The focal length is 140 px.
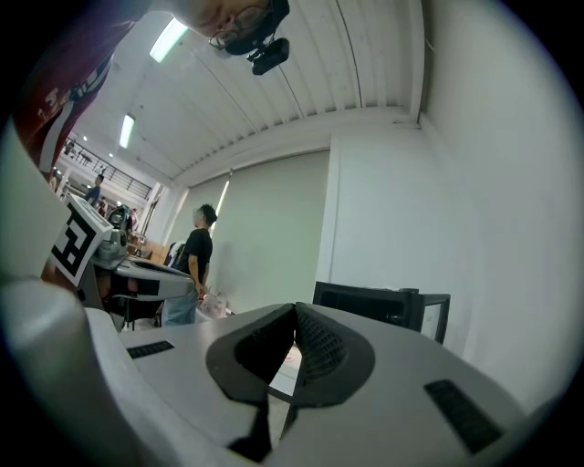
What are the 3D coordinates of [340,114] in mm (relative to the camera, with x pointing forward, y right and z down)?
(1497, 651, -1628)

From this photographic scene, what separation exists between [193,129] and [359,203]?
3128 mm

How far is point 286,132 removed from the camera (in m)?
1.810

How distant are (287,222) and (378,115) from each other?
71.36 inches

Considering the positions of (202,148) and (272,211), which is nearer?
(272,211)

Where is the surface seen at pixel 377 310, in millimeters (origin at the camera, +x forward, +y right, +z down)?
(472, 345, 321)

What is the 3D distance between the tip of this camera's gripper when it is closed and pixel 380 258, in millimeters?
999

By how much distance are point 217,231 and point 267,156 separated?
1.439 m

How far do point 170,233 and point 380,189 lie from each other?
14.366ft

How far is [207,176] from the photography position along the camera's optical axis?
2.822 meters

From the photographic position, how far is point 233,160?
236.9 cm

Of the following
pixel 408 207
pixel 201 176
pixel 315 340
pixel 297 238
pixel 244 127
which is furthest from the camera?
pixel 201 176

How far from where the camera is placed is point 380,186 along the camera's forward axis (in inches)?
41.32

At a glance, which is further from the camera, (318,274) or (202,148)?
(202,148)

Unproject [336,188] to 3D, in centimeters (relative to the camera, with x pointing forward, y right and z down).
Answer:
(123.2, 40.2, -41.7)

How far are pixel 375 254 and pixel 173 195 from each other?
4.917 meters

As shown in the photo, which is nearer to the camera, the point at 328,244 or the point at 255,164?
the point at 328,244

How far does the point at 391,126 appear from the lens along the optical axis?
1204mm

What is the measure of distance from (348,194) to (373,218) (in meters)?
0.315

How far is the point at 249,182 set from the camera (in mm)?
2060

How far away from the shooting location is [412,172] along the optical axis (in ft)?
3.139

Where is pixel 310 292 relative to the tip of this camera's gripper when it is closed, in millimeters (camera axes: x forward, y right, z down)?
(1026, 156, 465)

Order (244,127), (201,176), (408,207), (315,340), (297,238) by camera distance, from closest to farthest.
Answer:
1. (315,340)
2. (408,207)
3. (297,238)
4. (244,127)
5. (201,176)

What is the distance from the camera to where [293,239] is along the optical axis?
4.578 ft

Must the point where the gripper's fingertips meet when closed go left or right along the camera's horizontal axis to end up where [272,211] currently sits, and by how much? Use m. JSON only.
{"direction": "left", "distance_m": 0.248}

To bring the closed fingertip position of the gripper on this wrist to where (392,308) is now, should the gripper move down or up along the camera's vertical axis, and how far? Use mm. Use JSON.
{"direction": "down", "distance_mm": 249}

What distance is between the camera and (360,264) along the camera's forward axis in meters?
0.920
